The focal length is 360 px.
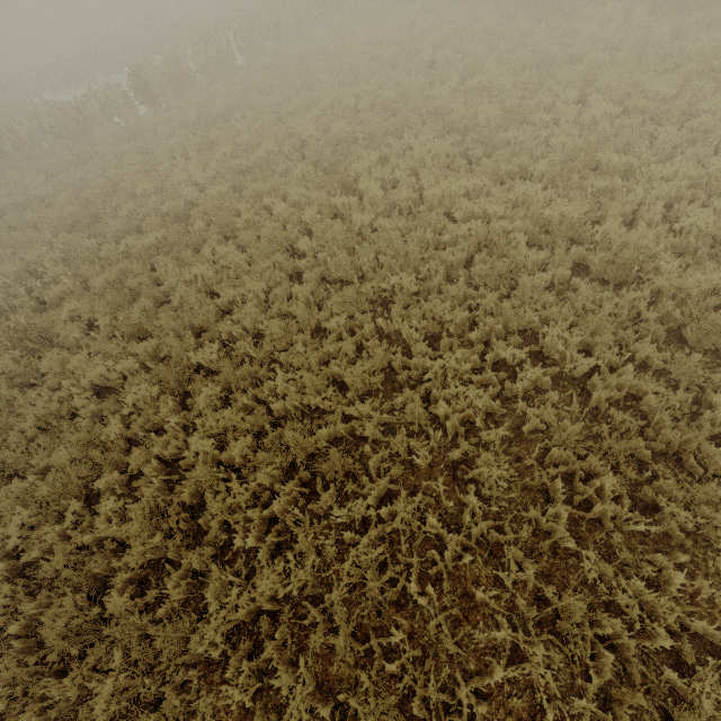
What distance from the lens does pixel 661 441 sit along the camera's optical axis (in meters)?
4.17

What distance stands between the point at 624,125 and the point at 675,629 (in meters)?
9.13

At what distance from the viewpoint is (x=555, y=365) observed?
5.25m

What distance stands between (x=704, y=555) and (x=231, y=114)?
1740 cm

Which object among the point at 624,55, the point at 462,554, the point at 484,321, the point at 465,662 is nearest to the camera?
the point at 465,662

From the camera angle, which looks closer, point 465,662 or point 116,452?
point 465,662

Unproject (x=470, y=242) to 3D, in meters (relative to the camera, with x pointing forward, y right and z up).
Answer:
(6.45, 1.96, 2.11)

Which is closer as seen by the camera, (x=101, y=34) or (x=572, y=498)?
(x=572, y=498)

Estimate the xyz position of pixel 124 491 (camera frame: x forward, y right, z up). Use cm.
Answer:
(553, -362, -201)

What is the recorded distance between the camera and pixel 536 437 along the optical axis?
473 cm

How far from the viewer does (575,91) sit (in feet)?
28.3

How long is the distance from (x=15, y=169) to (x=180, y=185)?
1187cm

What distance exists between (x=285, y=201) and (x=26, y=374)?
280 inches

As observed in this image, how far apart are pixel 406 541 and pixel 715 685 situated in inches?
110

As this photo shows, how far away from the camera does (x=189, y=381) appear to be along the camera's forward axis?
256 inches

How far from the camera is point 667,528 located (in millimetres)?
3766

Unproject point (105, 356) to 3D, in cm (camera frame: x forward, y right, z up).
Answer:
(703, -497, 8)

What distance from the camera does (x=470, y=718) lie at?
3.40 m

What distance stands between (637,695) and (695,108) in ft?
32.9

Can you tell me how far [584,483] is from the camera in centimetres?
430

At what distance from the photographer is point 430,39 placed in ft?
42.6

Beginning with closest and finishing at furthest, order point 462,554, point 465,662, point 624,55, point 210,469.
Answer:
1. point 465,662
2. point 462,554
3. point 210,469
4. point 624,55

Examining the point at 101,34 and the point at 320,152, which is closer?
the point at 320,152
